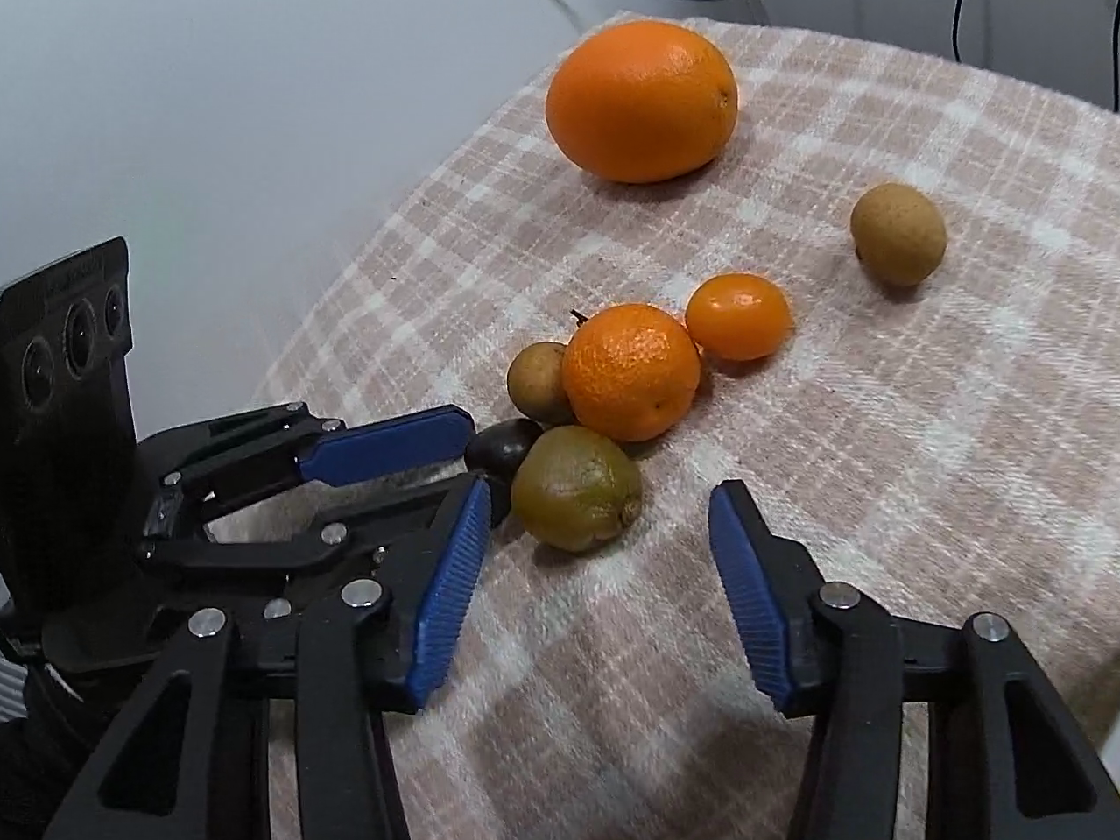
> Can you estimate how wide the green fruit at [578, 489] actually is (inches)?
1.3in
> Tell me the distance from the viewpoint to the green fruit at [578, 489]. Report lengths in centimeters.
12.9cm
